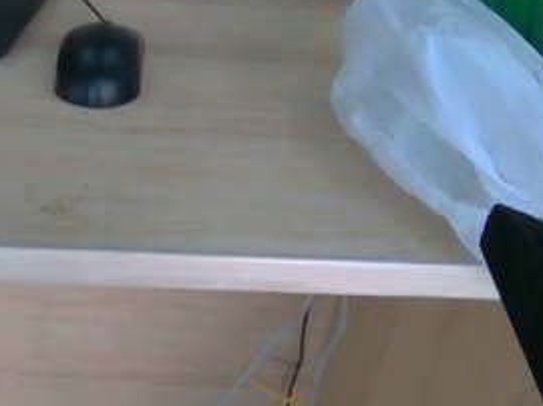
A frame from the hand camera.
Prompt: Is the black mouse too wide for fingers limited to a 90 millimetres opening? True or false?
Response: False.

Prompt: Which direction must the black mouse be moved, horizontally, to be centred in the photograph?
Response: Right.

